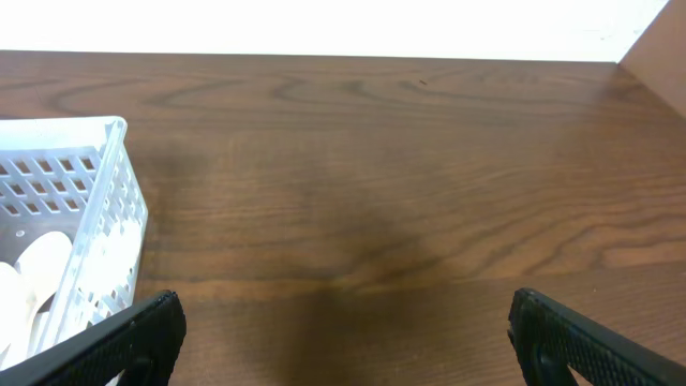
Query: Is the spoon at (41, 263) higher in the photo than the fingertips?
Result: Yes
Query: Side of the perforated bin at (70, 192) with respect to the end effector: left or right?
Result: Left
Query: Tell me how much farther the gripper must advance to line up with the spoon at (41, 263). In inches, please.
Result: 5.0 in
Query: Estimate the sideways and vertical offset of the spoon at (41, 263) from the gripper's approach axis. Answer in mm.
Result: Left 212 mm and down 76 mm
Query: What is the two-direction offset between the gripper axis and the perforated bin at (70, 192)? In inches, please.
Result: Left 8.1 in and down 1.5 in
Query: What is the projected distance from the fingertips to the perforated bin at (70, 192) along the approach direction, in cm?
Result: 16.3 cm
